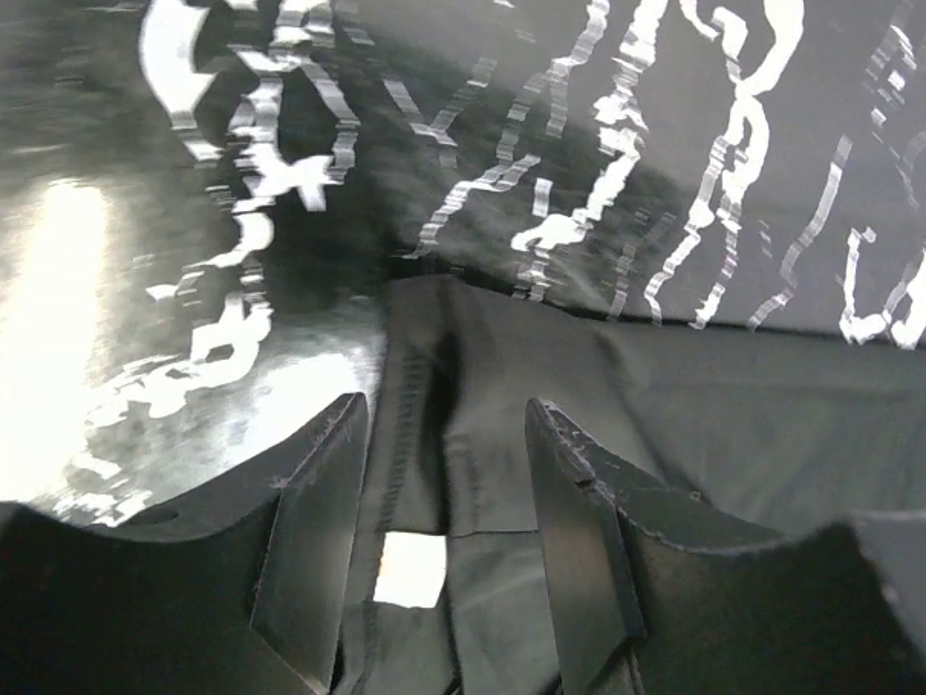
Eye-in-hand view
**Question:** quick check: the white label left or right of the tool tip
Answer in JSON.
**Answer:** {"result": "left"}

